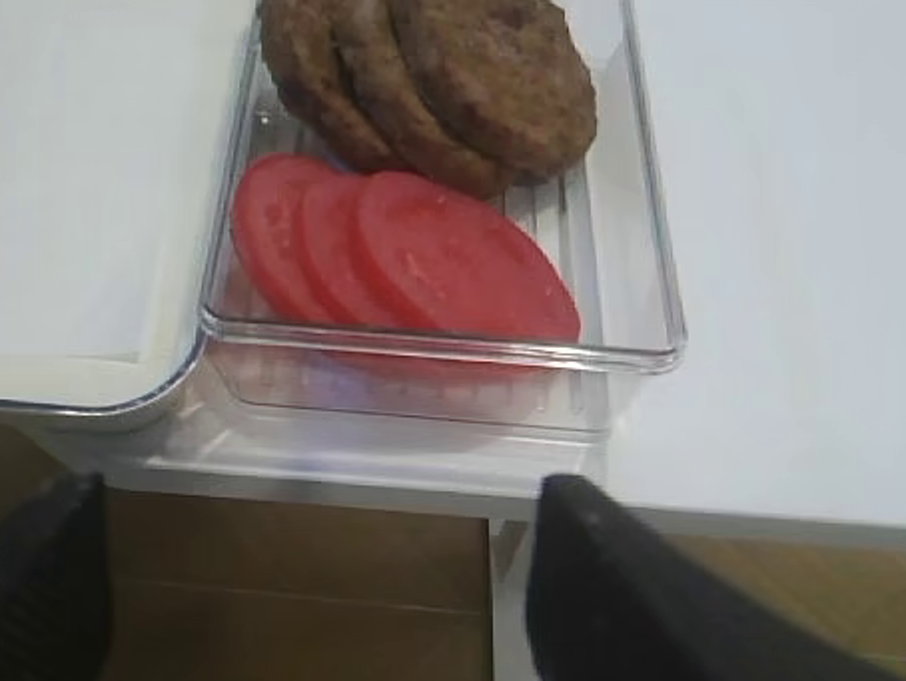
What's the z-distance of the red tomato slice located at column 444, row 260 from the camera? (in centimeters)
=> The camera sees the red tomato slice located at column 444, row 260 at a depth of 30.2 cm.
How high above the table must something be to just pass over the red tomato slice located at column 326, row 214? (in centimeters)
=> Measured up from the table, the highest point of the red tomato slice located at column 326, row 214 is at 4.6 cm.
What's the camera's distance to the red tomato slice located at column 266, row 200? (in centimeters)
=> Along the camera's viewing axis, the red tomato slice located at column 266, row 200 is 29.3 cm out.
